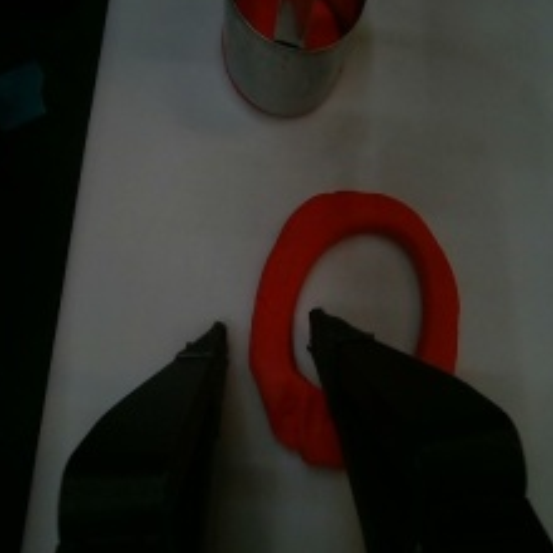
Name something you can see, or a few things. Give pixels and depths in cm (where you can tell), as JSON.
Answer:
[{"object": "white cutting board", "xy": [167, 179], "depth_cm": 15.2}, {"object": "red dough ring", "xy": [363, 305]}]

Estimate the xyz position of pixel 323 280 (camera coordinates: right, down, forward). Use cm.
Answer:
(1.7, 0.1, 15.0)

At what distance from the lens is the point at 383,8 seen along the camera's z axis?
18.0 centimetres

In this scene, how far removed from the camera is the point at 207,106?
0.16m

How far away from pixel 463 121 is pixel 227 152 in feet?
0.34

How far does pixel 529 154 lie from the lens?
6.76 inches

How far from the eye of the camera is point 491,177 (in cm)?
16.8

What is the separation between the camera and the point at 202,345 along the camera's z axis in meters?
0.12

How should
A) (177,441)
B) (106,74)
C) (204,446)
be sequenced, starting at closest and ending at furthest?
(177,441), (204,446), (106,74)

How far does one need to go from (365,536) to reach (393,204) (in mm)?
87

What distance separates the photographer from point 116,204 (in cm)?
14.8

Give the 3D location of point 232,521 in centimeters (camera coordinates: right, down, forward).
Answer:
(-1.5, 6.1, 13.0)

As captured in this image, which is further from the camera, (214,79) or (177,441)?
(214,79)

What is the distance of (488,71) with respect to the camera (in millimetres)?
178

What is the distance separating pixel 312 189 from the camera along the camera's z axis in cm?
15.8

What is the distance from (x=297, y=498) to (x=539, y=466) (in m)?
0.09

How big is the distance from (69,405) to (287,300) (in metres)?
0.08

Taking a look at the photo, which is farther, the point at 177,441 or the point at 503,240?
the point at 503,240
